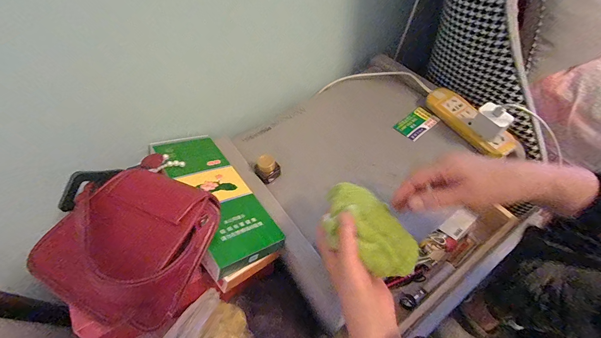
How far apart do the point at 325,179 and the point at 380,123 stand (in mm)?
188

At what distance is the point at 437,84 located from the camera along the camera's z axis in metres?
0.623

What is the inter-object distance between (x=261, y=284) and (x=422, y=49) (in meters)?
0.618

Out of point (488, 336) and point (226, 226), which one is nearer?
point (226, 226)

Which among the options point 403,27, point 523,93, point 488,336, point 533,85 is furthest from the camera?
point 488,336

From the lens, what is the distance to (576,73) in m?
0.538

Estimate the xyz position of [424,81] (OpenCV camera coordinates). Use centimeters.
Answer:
(27.4, -19.3, 60.8)

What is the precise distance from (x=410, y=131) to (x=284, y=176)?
27.4 centimetres

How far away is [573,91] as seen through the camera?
540 mm

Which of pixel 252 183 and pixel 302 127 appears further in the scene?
pixel 302 127

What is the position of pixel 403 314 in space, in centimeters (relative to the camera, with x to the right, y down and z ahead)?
(19.3, 27.1, 51.2)

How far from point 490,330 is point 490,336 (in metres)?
0.017

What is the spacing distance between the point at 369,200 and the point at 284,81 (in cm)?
44.0

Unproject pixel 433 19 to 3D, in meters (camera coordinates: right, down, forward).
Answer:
(0.268, -0.301, 0.554)

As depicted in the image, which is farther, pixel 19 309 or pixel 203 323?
pixel 19 309

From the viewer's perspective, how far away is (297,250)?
16.20 inches

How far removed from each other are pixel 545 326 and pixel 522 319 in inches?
1.81

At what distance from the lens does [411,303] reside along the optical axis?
1.722 ft

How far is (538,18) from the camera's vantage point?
1.580ft

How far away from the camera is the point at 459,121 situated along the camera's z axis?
534mm

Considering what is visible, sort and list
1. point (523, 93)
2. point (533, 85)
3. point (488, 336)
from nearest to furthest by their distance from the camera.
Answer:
point (523, 93)
point (533, 85)
point (488, 336)

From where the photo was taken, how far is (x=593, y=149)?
0.537 metres

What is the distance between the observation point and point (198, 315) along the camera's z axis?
43.8 centimetres
